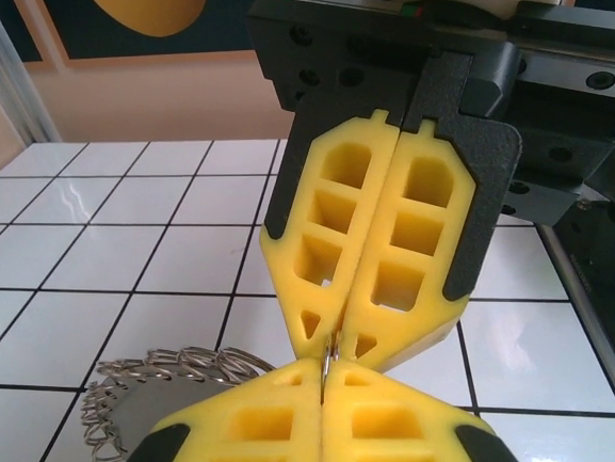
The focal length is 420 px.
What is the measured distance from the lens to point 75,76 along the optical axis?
650 millimetres

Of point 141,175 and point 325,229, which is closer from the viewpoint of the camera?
point 325,229

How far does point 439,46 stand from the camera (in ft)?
0.32

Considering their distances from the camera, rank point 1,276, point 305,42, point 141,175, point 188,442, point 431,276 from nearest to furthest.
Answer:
1. point 188,442
2. point 431,276
3. point 305,42
4. point 1,276
5. point 141,175

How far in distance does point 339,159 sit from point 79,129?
28.98 inches

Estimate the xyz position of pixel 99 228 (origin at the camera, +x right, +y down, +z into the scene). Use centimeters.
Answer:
(-23.9, -0.3, 48.9)

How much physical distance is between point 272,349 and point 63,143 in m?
0.53

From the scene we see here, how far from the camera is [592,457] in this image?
0.871 ft

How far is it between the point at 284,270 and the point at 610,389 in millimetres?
314

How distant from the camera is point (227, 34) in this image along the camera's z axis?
58.6 centimetres

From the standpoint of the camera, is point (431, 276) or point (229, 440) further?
point (431, 276)

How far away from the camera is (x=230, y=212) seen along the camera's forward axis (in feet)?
1.61

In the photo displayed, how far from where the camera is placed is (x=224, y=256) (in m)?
0.44

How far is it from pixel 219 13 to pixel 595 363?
0.58 meters

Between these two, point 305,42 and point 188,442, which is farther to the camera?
point 305,42

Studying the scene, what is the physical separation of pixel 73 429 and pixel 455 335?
11.80 inches

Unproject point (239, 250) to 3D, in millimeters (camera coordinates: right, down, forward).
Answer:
(-71, 20, 441)

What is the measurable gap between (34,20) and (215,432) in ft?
2.41

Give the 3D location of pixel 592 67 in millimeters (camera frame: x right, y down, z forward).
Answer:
(69, -39, 99)

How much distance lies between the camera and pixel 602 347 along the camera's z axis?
321 mm

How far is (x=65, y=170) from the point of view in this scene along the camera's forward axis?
59.5cm

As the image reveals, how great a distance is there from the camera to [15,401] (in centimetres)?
33.1

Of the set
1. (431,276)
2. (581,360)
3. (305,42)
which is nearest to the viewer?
(431,276)
